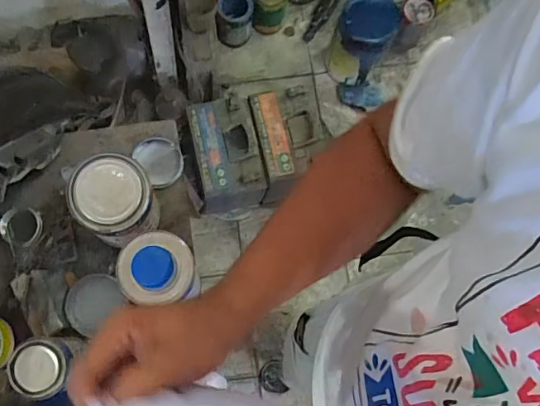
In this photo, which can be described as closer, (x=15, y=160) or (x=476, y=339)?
(x=476, y=339)

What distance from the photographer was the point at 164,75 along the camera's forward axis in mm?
1379

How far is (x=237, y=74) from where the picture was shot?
1603mm

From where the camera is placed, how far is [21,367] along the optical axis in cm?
51.3

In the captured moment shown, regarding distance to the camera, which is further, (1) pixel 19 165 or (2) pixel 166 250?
(1) pixel 19 165

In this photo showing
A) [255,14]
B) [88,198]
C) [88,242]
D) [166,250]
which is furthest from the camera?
[255,14]

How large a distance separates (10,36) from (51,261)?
998 mm

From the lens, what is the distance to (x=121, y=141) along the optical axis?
0.757m

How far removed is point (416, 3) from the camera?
5.557 ft

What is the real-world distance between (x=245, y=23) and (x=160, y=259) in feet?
4.213

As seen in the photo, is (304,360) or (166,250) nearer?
(166,250)

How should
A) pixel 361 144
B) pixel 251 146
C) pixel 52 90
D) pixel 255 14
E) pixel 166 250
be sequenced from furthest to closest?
pixel 255 14 → pixel 251 146 → pixel 52 90 → pixel 166 250 → pixel 361 144

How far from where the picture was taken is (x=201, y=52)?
1.412 metres

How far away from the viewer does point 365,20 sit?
1512 millimetres

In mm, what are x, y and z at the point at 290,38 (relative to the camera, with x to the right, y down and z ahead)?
(62, -563, 1769)

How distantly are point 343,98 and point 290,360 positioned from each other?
1.171m

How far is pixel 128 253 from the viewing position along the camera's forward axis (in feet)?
1.656

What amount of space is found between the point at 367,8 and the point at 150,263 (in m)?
1.288

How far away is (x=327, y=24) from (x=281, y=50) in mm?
170

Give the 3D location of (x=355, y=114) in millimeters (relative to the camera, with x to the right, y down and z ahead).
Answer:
(272, -284, 1680)

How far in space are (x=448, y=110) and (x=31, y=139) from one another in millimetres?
565

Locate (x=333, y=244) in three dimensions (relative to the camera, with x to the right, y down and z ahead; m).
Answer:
(0.049, 0.034, 0.392)

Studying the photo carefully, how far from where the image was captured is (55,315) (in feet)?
2.110
